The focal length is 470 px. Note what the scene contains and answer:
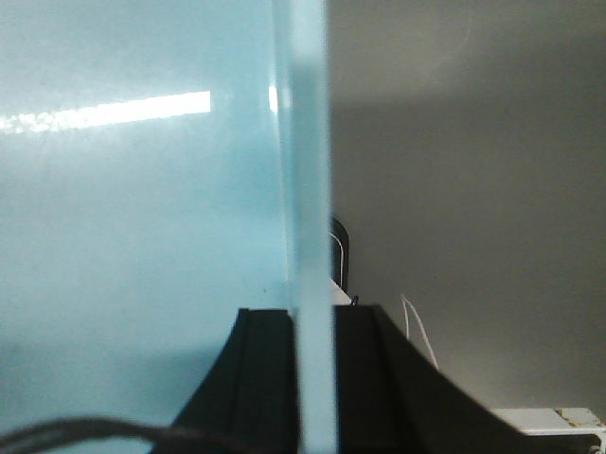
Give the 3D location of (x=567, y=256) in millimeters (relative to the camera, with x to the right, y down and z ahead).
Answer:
(615, 106, 1095)

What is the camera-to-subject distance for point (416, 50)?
103.9 centimetres

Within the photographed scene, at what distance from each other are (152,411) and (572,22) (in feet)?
4.051

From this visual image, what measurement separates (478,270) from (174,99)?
1.008m

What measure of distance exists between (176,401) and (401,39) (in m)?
1.011

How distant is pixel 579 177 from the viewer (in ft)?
3.547

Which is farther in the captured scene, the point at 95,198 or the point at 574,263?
the point at 574,263

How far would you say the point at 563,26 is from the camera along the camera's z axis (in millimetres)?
1076

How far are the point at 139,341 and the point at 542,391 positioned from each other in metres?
1.181

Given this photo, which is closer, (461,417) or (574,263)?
(461,417)

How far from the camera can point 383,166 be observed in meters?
1.066

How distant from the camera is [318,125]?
0.275 ft

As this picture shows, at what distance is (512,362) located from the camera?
43.40 inches

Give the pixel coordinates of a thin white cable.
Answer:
[422,330]

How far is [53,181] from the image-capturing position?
0.572ft

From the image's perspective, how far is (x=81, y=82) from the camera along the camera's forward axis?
0.552 feet

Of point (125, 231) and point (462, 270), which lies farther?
point (462, 270)

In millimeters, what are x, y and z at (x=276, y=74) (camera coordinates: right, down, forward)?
(-10, -52, 177)
